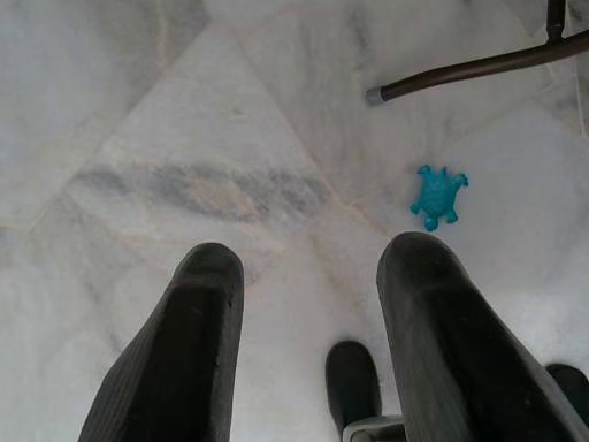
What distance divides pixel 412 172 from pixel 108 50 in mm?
501

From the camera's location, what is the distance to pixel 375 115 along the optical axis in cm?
70.1

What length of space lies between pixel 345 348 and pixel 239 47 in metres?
0.468

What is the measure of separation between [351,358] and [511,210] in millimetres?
300

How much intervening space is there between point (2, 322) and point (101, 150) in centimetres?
29.3

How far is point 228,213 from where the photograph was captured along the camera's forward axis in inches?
27.21

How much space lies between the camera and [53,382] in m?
0.670

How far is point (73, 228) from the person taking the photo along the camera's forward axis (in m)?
0.704

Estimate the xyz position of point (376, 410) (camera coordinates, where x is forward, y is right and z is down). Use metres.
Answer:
(0.608, 0.104, 0.242)

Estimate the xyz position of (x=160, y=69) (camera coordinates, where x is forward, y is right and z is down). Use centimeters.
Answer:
(73.7, -20.5, -23.1)

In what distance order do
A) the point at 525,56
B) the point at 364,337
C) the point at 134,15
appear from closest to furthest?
the point at 525,56
the point at 364,337
the point at 134,15

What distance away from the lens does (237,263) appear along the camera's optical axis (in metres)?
0.097

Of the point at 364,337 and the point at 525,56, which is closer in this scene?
the point at 525,56

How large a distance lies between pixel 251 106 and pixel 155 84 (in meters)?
0.153

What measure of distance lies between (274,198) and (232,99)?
0.538ft

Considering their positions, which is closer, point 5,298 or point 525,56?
point 525,56

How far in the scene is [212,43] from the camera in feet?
2.424

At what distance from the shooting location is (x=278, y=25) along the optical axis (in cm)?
73.6

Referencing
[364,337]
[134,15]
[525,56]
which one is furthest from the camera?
[134,15]

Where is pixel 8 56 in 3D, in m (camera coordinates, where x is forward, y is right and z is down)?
(0.767, -0.459, -0.263)

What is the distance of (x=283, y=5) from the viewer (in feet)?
2.433

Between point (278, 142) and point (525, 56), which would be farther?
point (278, 142)

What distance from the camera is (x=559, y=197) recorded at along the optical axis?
2.211ft
